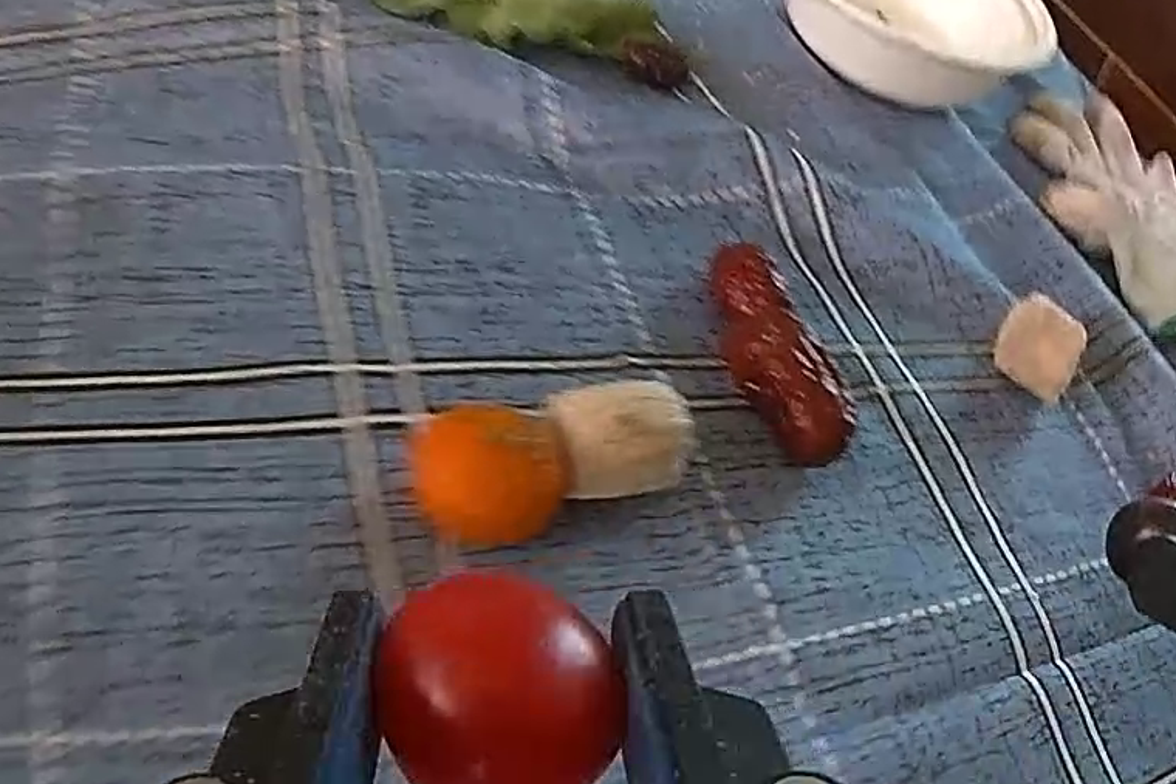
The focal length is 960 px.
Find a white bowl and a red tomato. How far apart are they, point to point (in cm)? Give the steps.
White bowl: at (870, 30), depth ≈ 36.7 cm
Red tomato: at (500, 693), depth ≈ 10.0 cm
Offset across the image ≈ 24.0 cm
Depth offset = 36.7 − 10.0 = 26.7 cm
Straight-line distance = √(offset across the image² + depth offset²) = √(24.0² + 26.7²) = 35.9 cm
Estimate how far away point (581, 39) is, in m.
0.357
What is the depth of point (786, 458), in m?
0.242
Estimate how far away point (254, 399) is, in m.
0.216
